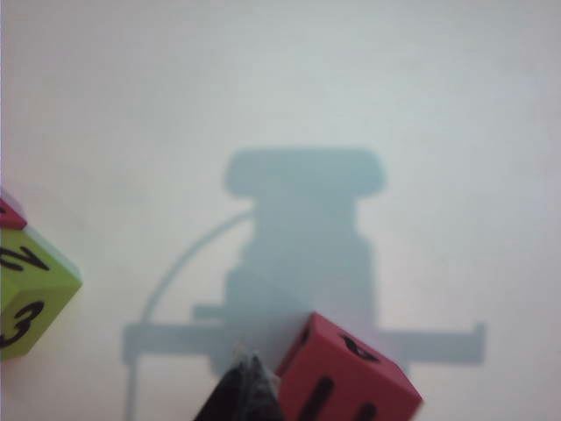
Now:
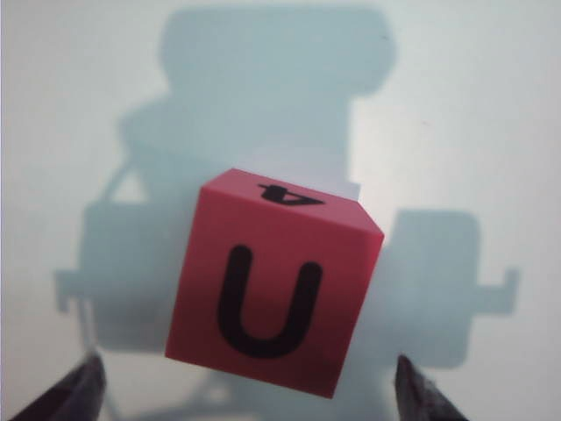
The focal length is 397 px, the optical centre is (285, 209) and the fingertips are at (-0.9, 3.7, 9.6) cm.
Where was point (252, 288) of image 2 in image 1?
[327, 409]
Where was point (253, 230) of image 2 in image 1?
[339, 369]
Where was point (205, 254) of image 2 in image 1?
[301, 376]
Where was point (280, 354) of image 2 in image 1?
out of view
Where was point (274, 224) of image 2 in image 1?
[354, 369]
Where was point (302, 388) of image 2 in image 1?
out of view
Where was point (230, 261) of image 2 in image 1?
[317, 386]
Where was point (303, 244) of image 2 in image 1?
[369, 389]
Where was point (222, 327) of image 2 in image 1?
out of view
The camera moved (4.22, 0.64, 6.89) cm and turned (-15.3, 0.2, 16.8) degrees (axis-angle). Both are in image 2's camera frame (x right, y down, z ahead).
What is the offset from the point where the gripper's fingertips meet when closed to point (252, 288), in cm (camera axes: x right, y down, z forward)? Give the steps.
Same point in image 1: (327, 409)
Lens distortion: small
With the camera's turn undone = (327, 409) rotated by (15.3, -0.2, -16.8) degrees = (359, 273)
Shift in x = 359 - 252 = 107 px
Pixels from centre = 359 - 285 = 74 px
Depth = (focal length * move right - pixels from centre * move ahead) / shift = (397 * 4.22 - 74 * 6.89) / 107 = (1675.34 - 509.86) / 107 = 1165.48 / 107 = 10.9 cm
Right of the camera = (x - centre x) * depth / focal length = (252 - 285) * 10.9 / 397 = -0.9 cm
Down from the camera = (y - centre y) * depth / focal length = (288 - 209) * 10.9 / 397 = 2.2 cm
From the fingertips = (right, down, depth) - fingertips = (-0.9, 2.2, 10.9) - (-0.9, 3.7, 9.6) = (0.0, -1.5, 1.3) cm
Would closing now pinch that exact spot? no
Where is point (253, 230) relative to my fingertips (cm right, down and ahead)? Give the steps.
Same point in image 1: (339, 369)
Lens distortion: small
With the camera's turn undone = (339, 369) rotated by (15.3, -0.2, -16.8) degrees = (361, 236)
Shift in x = 361 - 253 = 108 px
Pixels from centre = 361 - 285 = 76 px
Depth = (focal length * move right - pixels from centre * move ahead) / shift = (397 * 4.22 - 76 * 6.89) / 108 = (1675.34 - 523.64) / 108 = 1151.7 / 108 = 10.7 cm
Right of the camera = (x - centre x) * depth / focal length = (253 - 285) * 10.7 / 397 = -0.9 cm
Down from the camera = (y - centre y) * depth / focal length = (230 - 209) * 10.7 / 397 = 0.6 cm
From the fingertips = (right, down, depth) - fingertips = (-0.9, 0.6, 10.7) - (-0.9, 3.7, 9.6) = (0.0, -3.1, 1.1) cm
Would closing now pinch that exact spot? no
